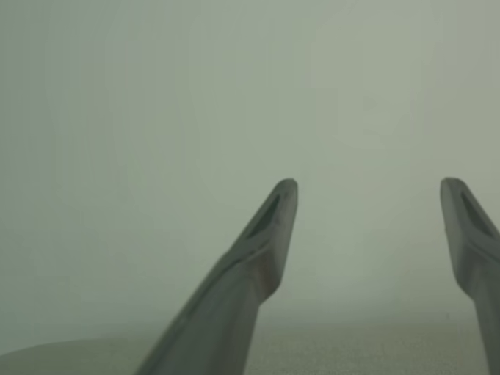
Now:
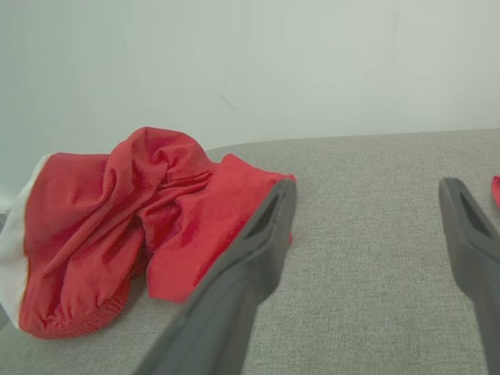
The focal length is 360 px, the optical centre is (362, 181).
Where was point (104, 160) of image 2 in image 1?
out of view
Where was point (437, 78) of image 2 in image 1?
[351, 248]
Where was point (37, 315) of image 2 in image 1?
out of view
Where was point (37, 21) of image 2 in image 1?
out of view
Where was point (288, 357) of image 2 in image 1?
out of view
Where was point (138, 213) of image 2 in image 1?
out of view
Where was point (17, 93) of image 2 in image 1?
out of view
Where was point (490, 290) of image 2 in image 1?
on the gripper
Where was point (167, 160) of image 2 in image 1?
out of view
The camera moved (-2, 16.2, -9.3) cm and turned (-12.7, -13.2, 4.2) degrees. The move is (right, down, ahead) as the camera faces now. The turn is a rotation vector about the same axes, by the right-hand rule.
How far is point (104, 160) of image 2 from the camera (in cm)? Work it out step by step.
Same point in image 1: out of view, so can't triangulate
Depth by eye ≈ 26.7 cm
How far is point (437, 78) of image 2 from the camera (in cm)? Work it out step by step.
Same point in image 1: (351, 248)
Lens distortion: small
With the camera's turn undone = (351, 248) rotated by (12.7, 13.2, -4.2) degrees = (437, 165)
Shift in y = 165 − 78 = 87 px
Pixels from centre = 165 − 181 = -16 px
Depth = (focal length × move down − pixels from centre × move ahead) ÷ shift = (360 × 16.2 − (-16) × (-9.3)) ÷ 87 = (5832 − 148.8) ÷ 87 = 5683.2 ÷ 87 = 65.3 cm
